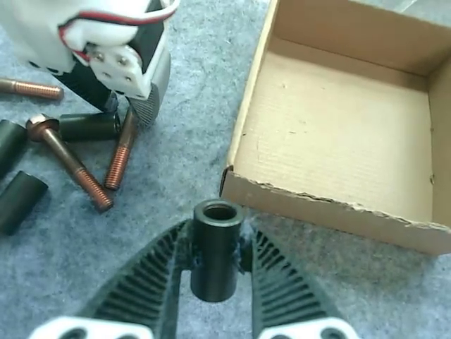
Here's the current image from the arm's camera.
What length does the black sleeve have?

I make the black sleeve about 0.039 metres.

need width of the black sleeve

About 0.017 metres.

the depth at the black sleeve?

About 0.113 metres.

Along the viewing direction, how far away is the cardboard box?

Depth: 0.175 metres.

